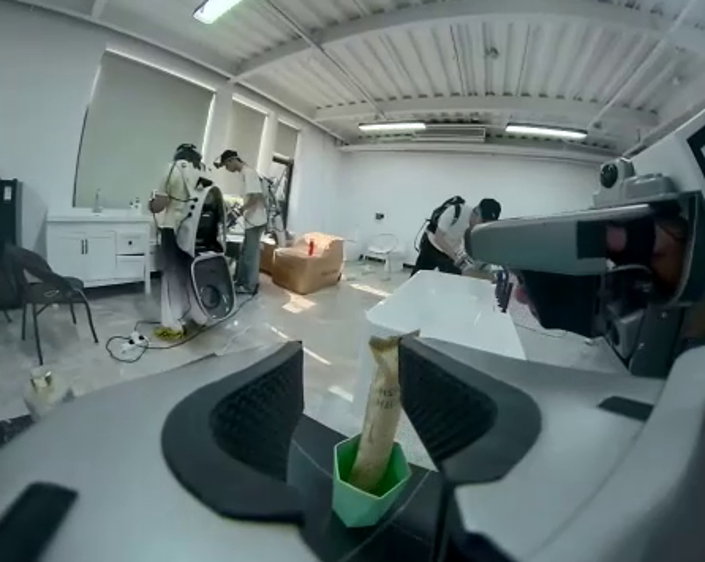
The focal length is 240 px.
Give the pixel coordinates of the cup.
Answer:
(370, 482)

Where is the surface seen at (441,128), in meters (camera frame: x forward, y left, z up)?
(3.432, -1.594, 2.587)

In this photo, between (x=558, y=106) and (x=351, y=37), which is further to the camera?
(x=558, y=106)

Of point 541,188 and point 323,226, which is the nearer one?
point 541,188

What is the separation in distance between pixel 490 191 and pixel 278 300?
4083mm

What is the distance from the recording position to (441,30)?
1369mm

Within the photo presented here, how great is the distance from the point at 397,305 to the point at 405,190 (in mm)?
3867

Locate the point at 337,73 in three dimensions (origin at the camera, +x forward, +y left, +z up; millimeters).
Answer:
(2367, 196, 2699)

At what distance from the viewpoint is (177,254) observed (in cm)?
132.9

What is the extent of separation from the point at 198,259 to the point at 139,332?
83.7cm

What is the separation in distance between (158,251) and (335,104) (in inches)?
140.39

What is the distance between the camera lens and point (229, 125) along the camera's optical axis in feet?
8.854

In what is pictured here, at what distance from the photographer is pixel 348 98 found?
3088mm

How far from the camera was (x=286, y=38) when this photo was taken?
1.666 metres

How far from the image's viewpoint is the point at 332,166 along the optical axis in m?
4.812

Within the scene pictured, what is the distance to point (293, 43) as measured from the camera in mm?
1700

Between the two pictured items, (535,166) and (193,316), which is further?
(535,166)

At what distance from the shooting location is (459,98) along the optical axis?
99.71 inches
